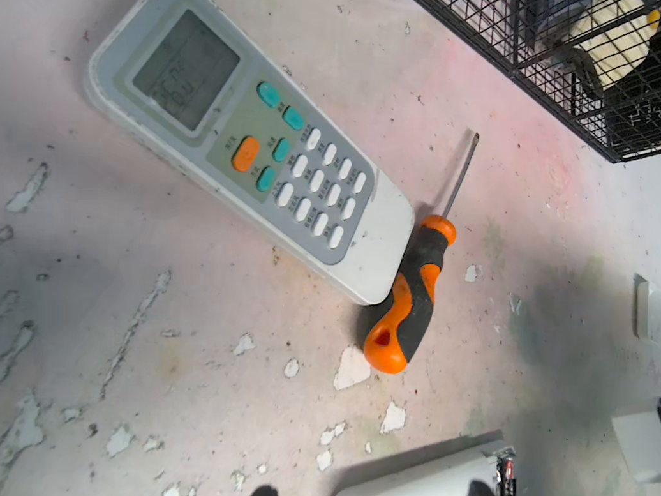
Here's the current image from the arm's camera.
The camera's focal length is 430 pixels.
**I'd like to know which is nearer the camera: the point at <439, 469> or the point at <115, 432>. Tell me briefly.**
The point at <115, 432>, by the look of it.

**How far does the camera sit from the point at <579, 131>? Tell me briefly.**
Roughly 35.1 centimeters.

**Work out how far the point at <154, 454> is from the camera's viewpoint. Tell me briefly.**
14.9 centimeters.

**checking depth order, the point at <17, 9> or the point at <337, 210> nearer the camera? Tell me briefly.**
Pretty sure it's the point at <17, 9>.

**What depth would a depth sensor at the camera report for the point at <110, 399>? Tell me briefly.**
14.4 centimeters, roughly.

